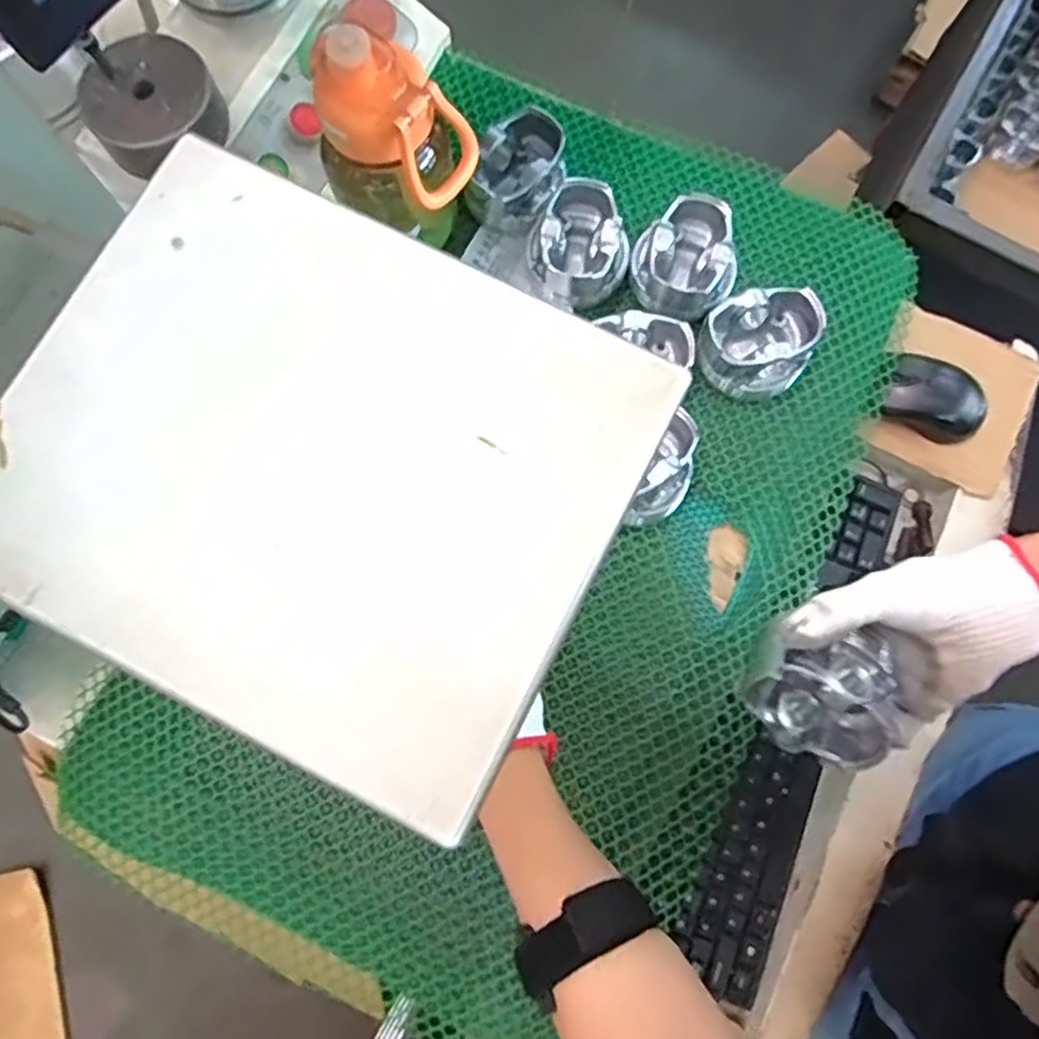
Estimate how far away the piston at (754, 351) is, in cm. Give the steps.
Edge pixels: (698, 337), (822, 337)
True size ≈ 9.4 cm
Apparent size = 822 − 698 = 124 px
Focal length ≈ 730 px
Depth = focal length × true size ÷ apparent size = 730 × 9.4 ÷ 124 = 55.3 cm
